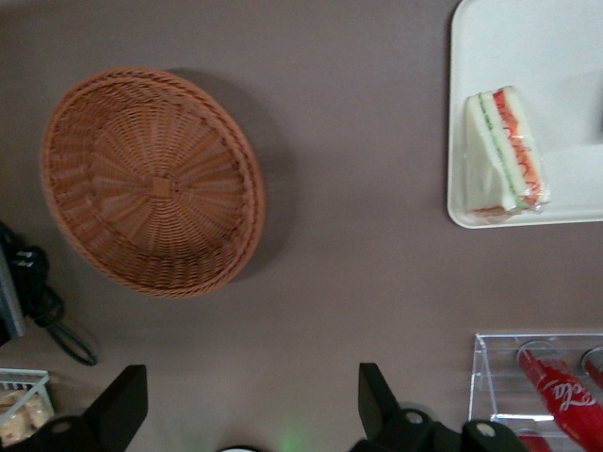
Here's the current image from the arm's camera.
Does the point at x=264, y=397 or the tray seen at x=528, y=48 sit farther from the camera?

point at x=264, y=397

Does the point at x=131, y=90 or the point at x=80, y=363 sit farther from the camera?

point at x=80, y=363

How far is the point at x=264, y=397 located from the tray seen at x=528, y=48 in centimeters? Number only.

62

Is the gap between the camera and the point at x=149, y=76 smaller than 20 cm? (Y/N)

N

